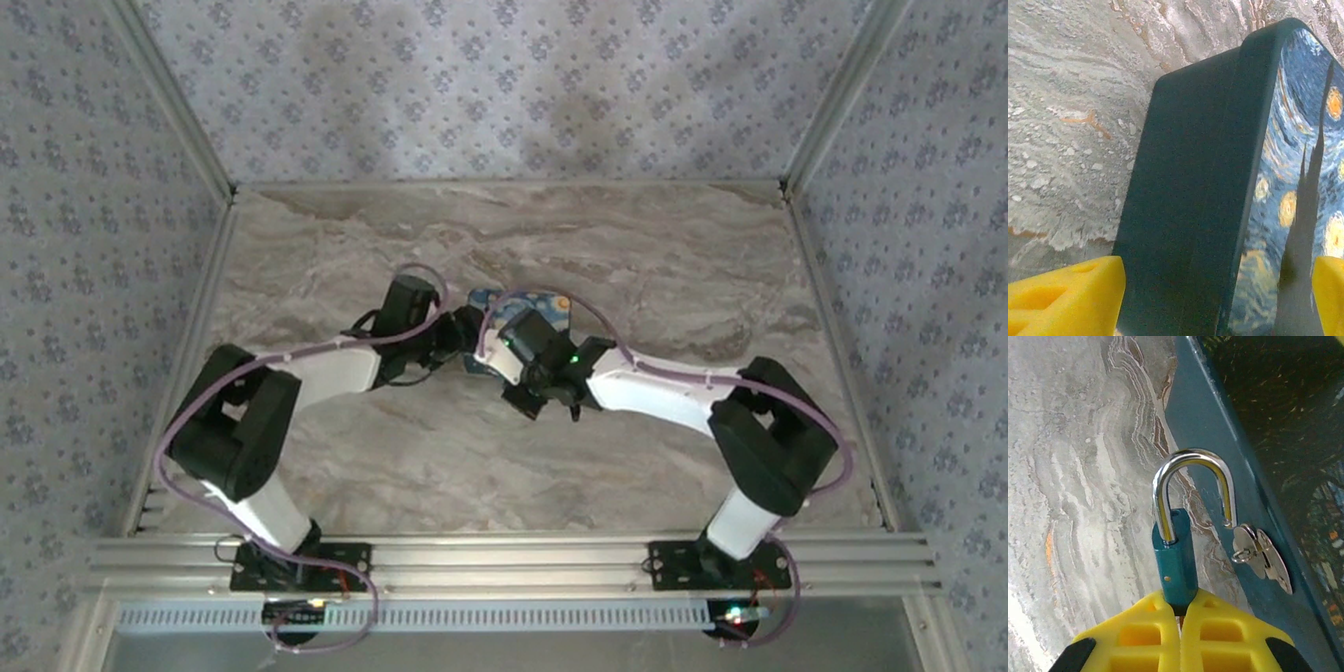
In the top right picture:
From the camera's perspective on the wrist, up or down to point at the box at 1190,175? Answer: up
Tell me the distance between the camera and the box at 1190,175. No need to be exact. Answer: 95 millimetres
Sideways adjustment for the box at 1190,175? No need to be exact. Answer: left by 9 millimetres
